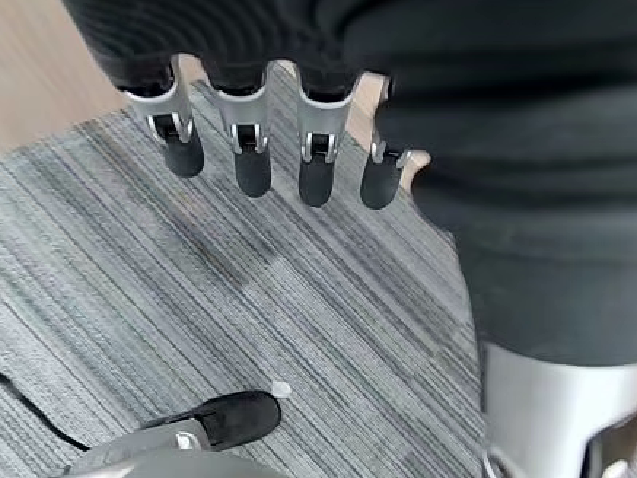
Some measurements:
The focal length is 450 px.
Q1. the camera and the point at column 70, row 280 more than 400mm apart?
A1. yes

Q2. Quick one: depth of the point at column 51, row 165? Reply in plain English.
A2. The point at column 51, row 165 is at a depth of 61.5cm.

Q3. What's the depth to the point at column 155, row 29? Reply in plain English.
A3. The distance from the camera to the point at column 155, row 29 is 8.7cm.

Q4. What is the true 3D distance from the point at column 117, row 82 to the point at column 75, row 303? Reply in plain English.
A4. As the crow flies, the point at column 117, row 82 to the point at column 75, row 303 is 52.1cm.

